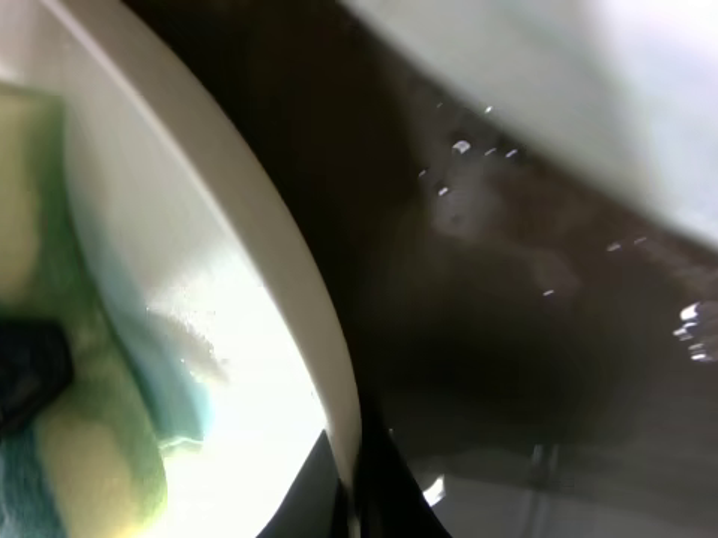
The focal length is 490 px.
Which is further into the scene, pixel <226, 504> or the wet dark tray floor at <524, 329>? pixel <226, 504>
How far apart are pixel <226, 504> and the wet dark tray floor at <524, 329> in real space, point to point in cm? Roughly is fine. 10cm
What is the depth value of pixel <445, 250> in cm? Roughly is fine. 7cm
Quick one: depth of pixel <225, 277> in cm? Roughly is fine. 10cm
